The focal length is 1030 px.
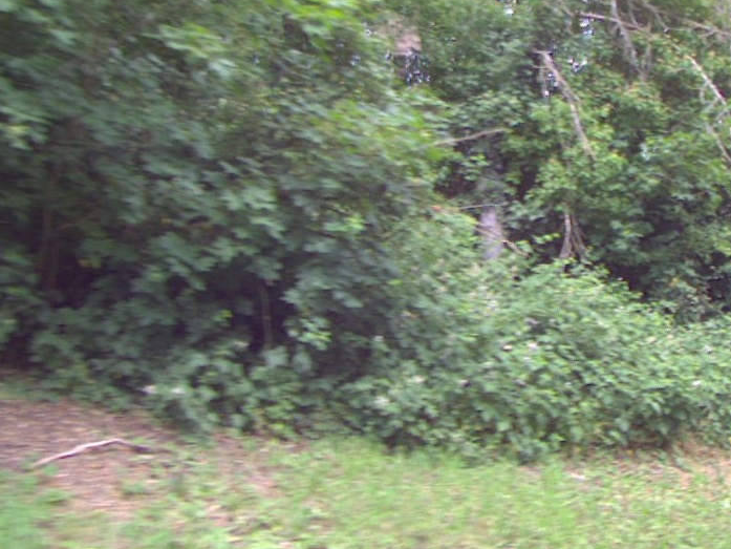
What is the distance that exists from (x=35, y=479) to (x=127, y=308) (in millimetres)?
2312

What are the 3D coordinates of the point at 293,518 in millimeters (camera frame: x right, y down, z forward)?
(-464, 1480, 6429)

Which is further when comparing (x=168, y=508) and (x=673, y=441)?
(x=673, y=441)

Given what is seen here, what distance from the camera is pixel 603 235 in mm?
13810

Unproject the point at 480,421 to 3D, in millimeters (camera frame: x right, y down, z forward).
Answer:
(1029, 1268, 9177)

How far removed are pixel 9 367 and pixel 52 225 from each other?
1.28 meters

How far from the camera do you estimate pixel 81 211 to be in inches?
324

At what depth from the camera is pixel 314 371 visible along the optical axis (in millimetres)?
8325

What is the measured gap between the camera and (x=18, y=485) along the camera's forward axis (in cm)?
605

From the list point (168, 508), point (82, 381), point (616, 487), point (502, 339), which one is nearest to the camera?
point (168, 508)

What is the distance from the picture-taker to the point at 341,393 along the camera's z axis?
8.39 metres

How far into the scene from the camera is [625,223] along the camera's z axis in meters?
12.7

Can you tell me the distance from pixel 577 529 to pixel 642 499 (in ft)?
4.02

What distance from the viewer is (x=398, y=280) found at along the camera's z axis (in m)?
9.43

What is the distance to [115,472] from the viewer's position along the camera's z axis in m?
6.51

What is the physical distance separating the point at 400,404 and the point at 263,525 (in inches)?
86.5

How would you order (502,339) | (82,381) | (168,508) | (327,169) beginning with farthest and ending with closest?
(502,339) > (327,169) > (82,381) > (168,508)

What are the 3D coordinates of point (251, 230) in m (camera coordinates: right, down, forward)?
(-0.86, -0.31, 7.82)

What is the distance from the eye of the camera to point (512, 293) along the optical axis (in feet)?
33.2

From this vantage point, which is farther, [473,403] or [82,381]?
[473,403]

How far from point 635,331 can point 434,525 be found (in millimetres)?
5536

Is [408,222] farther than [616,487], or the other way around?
[408,222]

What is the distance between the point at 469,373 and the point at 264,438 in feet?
7.25
